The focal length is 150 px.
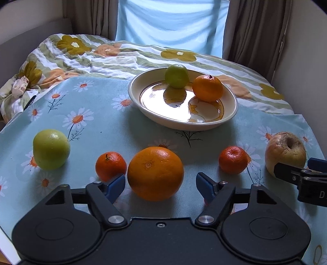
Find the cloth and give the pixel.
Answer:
(92, 126)

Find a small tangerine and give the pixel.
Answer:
[110, 165]

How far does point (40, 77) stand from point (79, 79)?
0.690 m

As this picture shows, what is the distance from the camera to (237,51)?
1.131 m

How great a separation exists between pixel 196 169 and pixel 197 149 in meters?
0.035

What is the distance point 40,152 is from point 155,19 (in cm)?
161.8

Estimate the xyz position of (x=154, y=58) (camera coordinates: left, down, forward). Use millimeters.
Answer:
(43, -568, 930)

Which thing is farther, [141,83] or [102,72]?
[102,72]

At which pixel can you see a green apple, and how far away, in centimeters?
[51,149], 15.2 centimeters

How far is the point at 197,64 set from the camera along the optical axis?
907 mm

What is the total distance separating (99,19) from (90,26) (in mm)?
129

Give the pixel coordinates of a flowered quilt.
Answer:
(123, 57)

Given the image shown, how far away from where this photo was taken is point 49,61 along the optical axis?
76.6cm

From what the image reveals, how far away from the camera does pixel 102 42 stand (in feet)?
3.805

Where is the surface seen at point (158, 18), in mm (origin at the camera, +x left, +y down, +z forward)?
(22, -1240, 1158)

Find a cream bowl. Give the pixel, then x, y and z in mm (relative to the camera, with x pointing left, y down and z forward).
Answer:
(233, 114), at (-115, -43, 221)

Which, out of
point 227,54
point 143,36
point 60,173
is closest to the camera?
point 60,173

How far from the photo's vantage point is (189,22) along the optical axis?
1.143m

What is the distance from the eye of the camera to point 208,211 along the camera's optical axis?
68 mm

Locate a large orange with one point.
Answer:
[155, 173]

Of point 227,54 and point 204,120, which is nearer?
point 204,120

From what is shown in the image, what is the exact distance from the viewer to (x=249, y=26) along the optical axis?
882mm

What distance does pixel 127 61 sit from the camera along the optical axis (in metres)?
0.875
